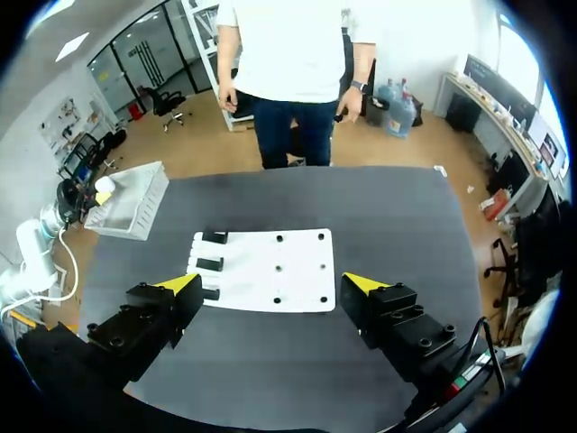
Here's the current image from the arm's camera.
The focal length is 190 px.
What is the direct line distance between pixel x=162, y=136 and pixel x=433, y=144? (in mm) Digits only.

3573

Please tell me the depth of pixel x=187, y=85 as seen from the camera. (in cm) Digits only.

301.6

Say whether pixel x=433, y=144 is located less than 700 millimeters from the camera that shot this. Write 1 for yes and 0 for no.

0

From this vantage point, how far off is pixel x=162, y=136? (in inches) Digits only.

93.3

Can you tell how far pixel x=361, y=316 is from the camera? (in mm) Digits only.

81

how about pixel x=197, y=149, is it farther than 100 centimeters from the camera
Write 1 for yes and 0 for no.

1

